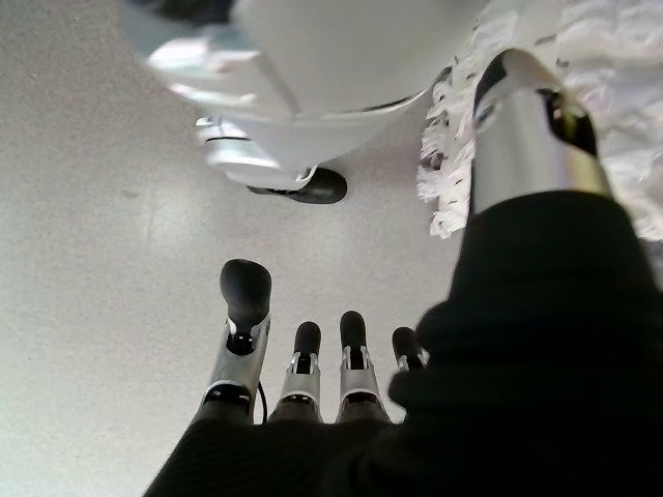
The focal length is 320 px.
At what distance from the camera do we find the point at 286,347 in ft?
1.941

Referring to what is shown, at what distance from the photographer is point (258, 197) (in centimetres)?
55.6

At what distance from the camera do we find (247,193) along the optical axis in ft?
1.809

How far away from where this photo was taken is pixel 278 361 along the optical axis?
1.943ft

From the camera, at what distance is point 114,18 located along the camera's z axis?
19.12 inches

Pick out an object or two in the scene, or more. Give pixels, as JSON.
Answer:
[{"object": "cushion", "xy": [622, 93]}]
